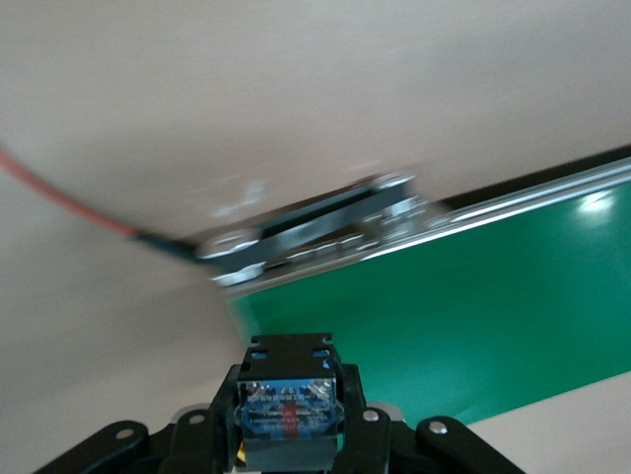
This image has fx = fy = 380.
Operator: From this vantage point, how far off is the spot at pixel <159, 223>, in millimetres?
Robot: I'd say 249 millimetres.
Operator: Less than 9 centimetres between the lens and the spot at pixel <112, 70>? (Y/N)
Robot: N
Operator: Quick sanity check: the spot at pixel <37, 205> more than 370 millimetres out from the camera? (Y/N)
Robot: N
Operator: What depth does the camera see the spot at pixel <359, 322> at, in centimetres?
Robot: Depth: 22.1 centimetres.
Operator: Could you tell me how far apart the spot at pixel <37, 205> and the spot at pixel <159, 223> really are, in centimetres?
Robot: Straight line: 7.1 centimetres.
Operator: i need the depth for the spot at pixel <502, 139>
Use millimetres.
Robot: Its depth is about 267 millimetres.
